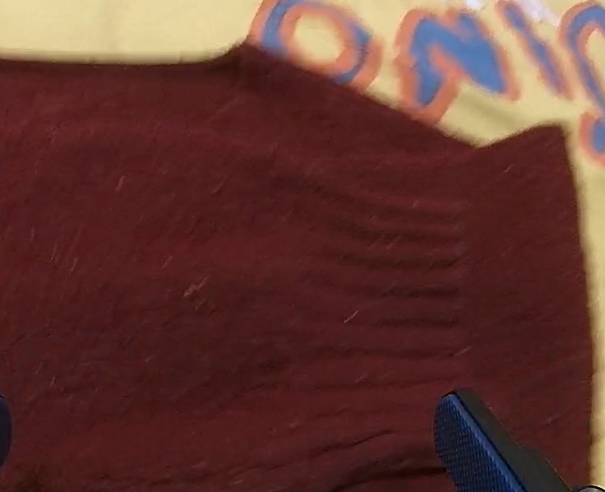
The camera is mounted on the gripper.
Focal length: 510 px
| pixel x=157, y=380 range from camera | 16.4 cm. |
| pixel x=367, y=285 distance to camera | 19.1 cm. |
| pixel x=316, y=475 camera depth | 15.4 cm. |
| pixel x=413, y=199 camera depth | 21.3 cm. |
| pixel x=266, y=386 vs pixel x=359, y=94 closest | Pixel x=266, y=386. |
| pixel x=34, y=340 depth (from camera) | 15.8 cm. |
